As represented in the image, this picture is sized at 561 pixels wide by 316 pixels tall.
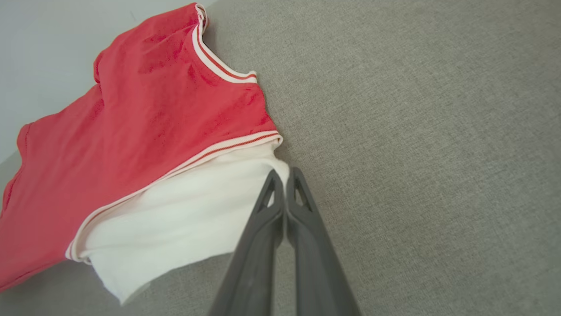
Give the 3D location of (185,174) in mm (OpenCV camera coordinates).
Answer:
(-71, 12, 187)

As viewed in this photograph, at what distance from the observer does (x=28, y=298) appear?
0.25 metres

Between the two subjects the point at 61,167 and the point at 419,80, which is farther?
the point at 61,167

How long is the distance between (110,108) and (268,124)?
17.9 centimetres

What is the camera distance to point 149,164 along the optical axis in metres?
0.22

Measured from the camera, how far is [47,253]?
23.1 centimetres

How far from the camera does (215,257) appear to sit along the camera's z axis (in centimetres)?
18.9

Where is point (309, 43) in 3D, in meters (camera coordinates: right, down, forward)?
(0.027, -0.108, 0.234)

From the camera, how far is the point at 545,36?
16.2 centimetres

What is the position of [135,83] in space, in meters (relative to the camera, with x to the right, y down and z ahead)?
(-0.150, -0.077, 0.261)

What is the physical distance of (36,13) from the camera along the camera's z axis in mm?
442

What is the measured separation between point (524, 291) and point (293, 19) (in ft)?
0.94

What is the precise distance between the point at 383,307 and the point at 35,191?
37.4 centimetres

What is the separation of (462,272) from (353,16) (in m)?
0.23

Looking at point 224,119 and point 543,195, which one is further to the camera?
point 224,119

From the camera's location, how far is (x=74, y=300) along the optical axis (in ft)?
0.74

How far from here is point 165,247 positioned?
15.8 cm

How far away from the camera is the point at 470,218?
5.56 inches

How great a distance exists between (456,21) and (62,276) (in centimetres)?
42.5

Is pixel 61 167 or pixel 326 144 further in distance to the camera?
pixel 61 167

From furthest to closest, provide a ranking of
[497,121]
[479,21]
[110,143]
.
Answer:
1. [110,143]
2. [479,21]
3. [497,121]

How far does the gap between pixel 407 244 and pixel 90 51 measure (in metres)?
0.66

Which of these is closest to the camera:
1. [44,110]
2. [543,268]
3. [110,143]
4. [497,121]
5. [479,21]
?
[543,268]
